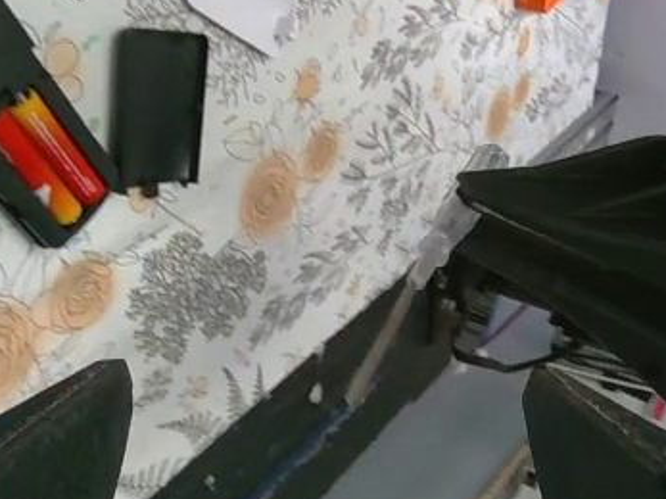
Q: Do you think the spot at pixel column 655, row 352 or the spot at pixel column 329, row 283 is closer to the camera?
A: The spot at pixel column 655, row 352.
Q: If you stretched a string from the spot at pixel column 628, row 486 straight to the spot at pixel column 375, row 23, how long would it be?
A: About 12.6 inches.
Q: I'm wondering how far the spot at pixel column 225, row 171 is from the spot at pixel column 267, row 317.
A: About 3.4 inches.
